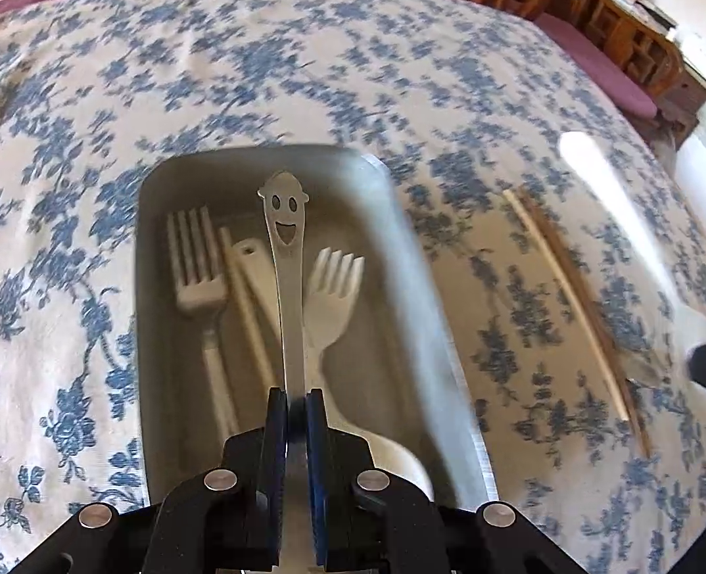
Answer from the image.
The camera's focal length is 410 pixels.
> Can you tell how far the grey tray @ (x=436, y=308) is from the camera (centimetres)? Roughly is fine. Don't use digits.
Seventeen centimetres.
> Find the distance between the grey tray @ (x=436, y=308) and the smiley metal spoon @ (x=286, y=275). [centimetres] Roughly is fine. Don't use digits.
Six centimetres.
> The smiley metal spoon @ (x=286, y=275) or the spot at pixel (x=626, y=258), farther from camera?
The spot at pixel (x=626, y=258).
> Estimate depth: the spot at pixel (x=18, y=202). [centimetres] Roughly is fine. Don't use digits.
Twenty centimetres.
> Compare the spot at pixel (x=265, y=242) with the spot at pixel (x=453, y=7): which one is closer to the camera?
The spot at pixel (x=265, y=242).
